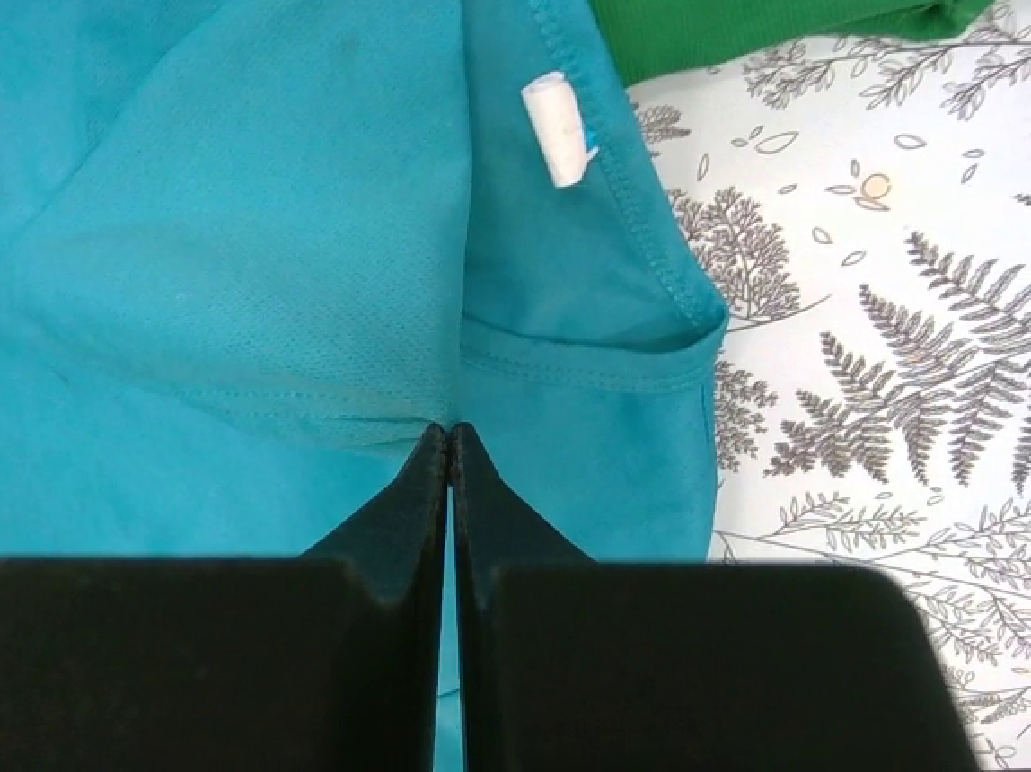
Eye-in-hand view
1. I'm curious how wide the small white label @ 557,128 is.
about 12 millimeters
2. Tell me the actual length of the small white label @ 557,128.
about 28 millimeters
